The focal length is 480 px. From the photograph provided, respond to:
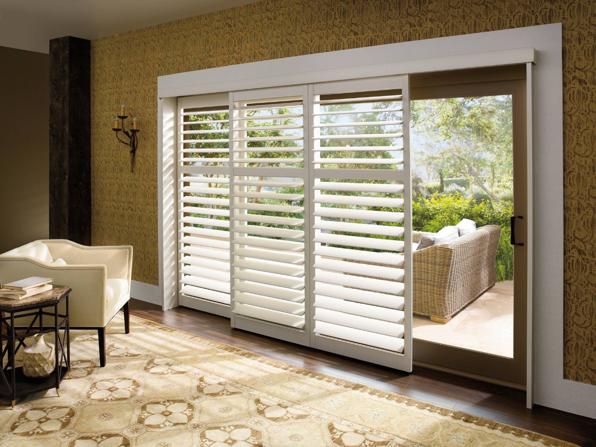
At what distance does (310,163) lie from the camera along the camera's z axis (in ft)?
11.9

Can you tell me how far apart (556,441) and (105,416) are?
2.34 meters

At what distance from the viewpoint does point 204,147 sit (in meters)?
4.67

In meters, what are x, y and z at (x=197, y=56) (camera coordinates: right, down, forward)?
(-0.91, -1.52, 4.40)

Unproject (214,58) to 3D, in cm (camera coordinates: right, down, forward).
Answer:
(-74, -145, 427)

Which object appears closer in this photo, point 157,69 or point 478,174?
point 478,174

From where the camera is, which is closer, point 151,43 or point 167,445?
point 167,445

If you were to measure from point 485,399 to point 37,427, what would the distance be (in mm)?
2490

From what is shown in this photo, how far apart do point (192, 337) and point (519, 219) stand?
8.51 ft

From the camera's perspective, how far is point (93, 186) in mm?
5552

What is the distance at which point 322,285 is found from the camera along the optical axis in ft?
11.9

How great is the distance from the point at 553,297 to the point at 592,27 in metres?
1.48

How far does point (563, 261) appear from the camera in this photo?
2714 millimetres

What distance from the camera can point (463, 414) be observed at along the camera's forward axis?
2.68 metres

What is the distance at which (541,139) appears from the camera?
274 cm

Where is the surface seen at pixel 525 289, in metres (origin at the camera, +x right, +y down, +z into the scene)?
(1.38, 0.40, 2.93)

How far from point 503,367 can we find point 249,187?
237 cm

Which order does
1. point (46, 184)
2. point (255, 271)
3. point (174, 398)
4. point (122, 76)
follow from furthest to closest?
point (46, 184) > point (122, 76) > point (255, 271) > point (174, 398)

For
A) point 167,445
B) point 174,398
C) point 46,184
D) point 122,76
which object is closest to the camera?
point 167,445

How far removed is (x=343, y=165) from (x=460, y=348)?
4.86 feet

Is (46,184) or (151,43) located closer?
(151,43)

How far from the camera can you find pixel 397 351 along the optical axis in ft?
10.7

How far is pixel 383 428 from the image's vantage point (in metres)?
2.53
